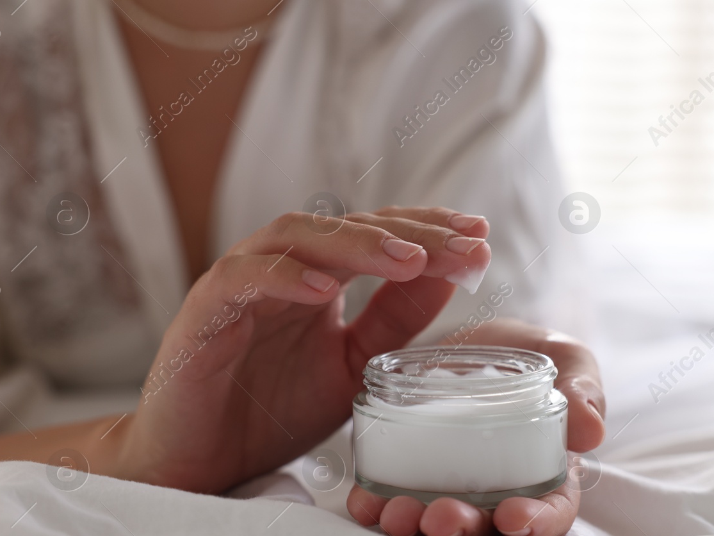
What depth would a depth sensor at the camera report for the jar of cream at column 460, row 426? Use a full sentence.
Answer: From the lens, the jar of cream at column 460, row 426 is about 0.412 meters away.
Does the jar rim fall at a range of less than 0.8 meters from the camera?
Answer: Yes
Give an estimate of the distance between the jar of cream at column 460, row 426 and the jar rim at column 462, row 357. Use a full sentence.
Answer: The actual distance between the jar of cream at column 460, row 426 and the jar rim at column 462, row 357 is close to 0.059 meters.
